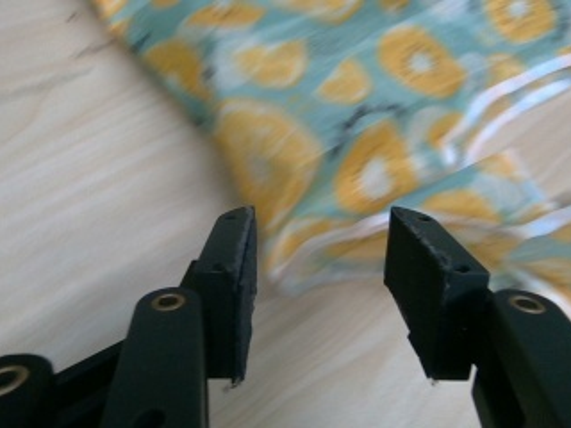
Of pixel (102, 218) and pixel (207, 266), the more remote from the camera is pixel (102, 218).
The distance from the camera to pixel (268, 234) is 6.3 inches.
The straight-line distance between pixel (234, 329) and pixel (268, 234) is 3.3 inches.
Ranking pixel (234, 329) and pixel (86, 54) by depth, the farther comes out as pixel (86, 54).
Pixel (195, 152) sits 7.1 inches from the camera.
The camera is separated from pixel (132, 204) by 6.5 inches.
